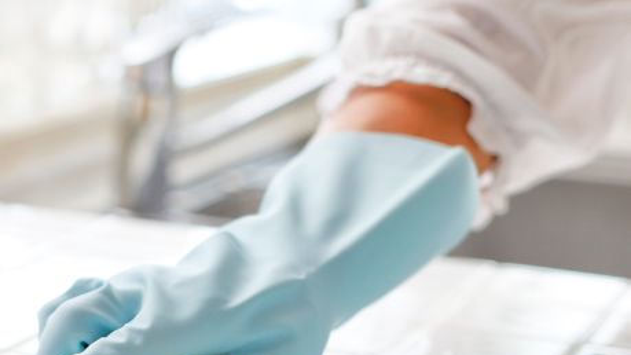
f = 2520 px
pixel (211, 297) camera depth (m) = 1.166
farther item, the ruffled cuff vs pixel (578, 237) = pixel (578, 237)
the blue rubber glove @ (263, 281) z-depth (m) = 1.188
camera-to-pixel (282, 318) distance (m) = 1.184
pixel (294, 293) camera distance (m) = 1.192
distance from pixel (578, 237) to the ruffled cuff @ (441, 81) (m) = 0.936
